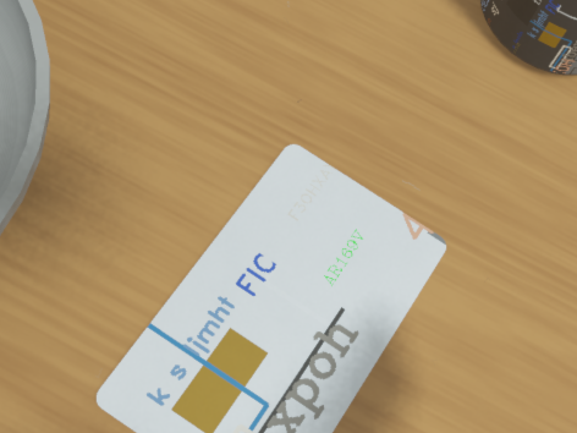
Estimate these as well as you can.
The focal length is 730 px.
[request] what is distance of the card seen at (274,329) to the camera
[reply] Maybe 0.192 m.
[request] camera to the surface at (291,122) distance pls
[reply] It's about 0.212 m away.
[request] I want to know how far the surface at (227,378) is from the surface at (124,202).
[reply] Around 0.056 m, point to point.
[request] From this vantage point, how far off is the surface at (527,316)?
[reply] Close to 0.194 m.
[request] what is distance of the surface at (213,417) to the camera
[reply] It's 0.184 m away.
